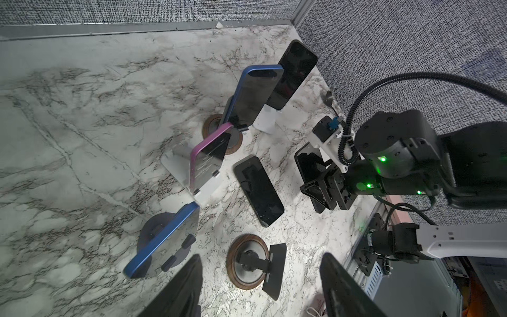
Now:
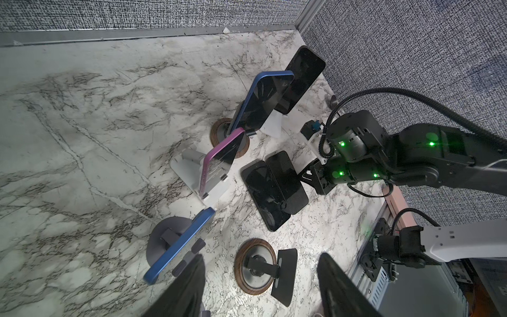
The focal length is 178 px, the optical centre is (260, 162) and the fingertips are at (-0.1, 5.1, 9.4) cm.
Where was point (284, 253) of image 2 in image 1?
[275, 247]
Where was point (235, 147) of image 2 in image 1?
[224, 142]
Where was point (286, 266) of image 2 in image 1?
[276, 260]
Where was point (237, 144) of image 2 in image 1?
[226, 139]
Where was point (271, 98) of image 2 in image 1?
[262, 93]
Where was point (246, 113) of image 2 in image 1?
[236, 108]
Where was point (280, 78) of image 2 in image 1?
[269, 72]
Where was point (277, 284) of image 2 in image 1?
[268, 279]
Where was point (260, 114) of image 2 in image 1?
[251, 109]
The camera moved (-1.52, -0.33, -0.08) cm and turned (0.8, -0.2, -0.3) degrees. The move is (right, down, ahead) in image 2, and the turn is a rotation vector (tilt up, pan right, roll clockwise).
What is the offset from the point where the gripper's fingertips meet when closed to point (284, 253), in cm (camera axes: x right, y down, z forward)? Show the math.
In image 1: (275, 247)
Lens distortion: small
With the camera's turn undone = (275, 247) rotated by (-0.8, 0.2, 0.3) degrees = (275, 250)
Disparity in x = 275 - 284 = -9 px, too small to triangulate
Depth by eye: about 30.0 cm
Right of the camera: about 4.0 cm
Down from the camera: about 14.3 cm
From the fingertips = (right, down, depth) - fingertips = (4.0, 14.3, 30.0) - (-0.1, 5.1, 9.4) = (4.1, 9.2, 20.6) cm
Between the fingers? no
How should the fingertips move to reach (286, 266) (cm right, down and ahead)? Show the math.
In image 1: (276, 260)
Lens distortion: small
With the camera's turn undone = (276, 260) rotated by (-0.8, 0.2, 0.3) degrees = (276, 263)
Disparity in x = 276 - 286 = -10 px
Pixels from centre = 276 - 260 = 16 px
Depth = (focal length * move right - pixels from centre * move ahead) / disparity = (178 * (-1.52) - 16 * (-0.08)) / (-10) = (-270.56 - (-1.28)) / (-10) = -269.28 / (-10) = 26.9 cm
Right of the camera: about 3.8 cm
Down from the camera: about 14.6 cm
From the fingertips = (right, down, depth) - fingertips = (3.8, 14.6, 26.9) - (-0.1, 5.1, 9.4) = (3.9, 9.5, 17.5) cm
Between the fingers? no
